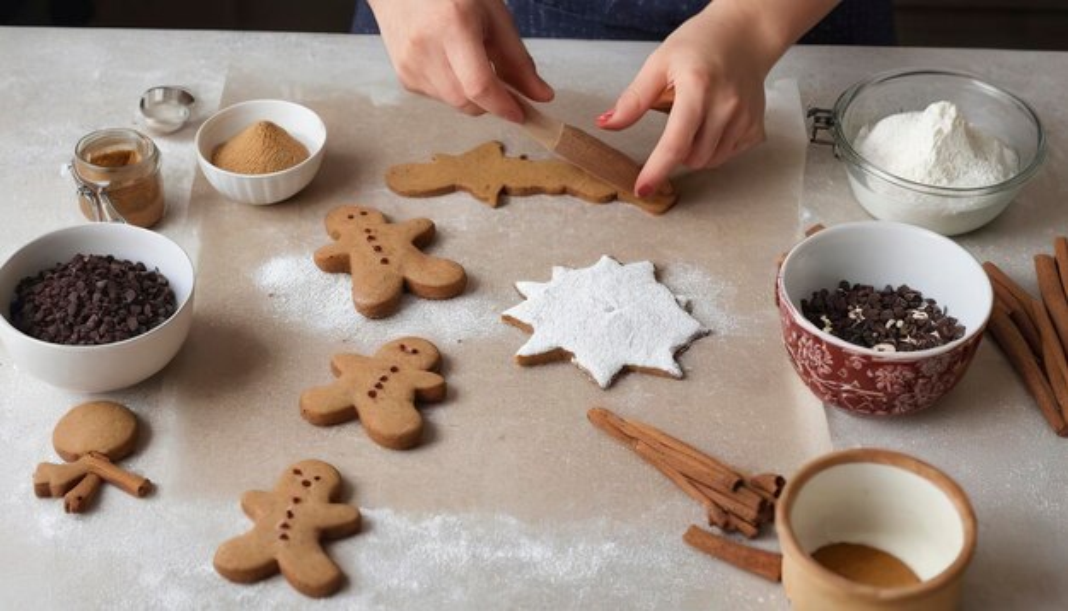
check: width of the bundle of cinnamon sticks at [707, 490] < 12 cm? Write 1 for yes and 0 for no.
1
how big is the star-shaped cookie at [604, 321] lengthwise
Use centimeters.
12.2 cm
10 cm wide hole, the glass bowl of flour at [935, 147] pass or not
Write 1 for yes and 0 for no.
0
